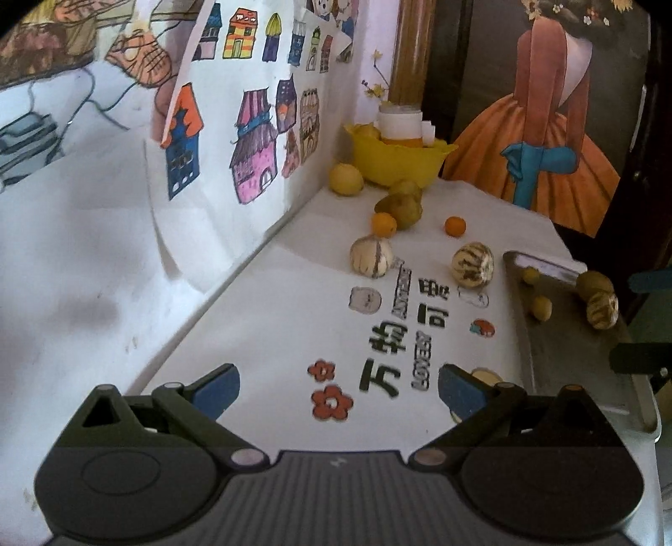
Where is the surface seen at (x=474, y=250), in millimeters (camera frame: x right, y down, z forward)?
(152, -46, 323)

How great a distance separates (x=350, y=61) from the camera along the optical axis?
48.1 cm

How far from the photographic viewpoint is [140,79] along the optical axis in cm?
12.3

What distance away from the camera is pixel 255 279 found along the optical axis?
0.316m

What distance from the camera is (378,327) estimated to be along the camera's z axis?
11.33 inches

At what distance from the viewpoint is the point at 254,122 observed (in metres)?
0.257

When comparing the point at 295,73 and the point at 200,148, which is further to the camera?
the point at 295,73

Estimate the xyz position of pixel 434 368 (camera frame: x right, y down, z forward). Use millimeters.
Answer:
(82, 67, 255)

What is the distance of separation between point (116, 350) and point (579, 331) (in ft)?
1.563

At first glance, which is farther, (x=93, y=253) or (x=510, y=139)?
(x=510, y=139)

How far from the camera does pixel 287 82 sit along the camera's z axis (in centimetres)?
27.3

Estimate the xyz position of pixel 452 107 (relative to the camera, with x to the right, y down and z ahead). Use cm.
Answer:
(32.3, -52.0, 73.1)

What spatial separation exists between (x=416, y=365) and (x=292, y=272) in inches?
6.48

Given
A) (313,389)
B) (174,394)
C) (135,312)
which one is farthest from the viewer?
(313,389)

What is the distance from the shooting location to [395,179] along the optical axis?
530 mm

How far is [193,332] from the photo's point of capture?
0.813 ft

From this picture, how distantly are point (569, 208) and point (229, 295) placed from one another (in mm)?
1018

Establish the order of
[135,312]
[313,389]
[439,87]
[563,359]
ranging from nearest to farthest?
[135,312]
[313,389]
[563,359]
[439,87]

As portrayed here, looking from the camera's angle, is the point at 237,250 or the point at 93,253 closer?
the point at 93,253

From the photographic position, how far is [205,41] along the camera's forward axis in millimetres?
148

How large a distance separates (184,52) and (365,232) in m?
0.325

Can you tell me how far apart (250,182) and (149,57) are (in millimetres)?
172

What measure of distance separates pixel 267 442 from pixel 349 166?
44.5 cm
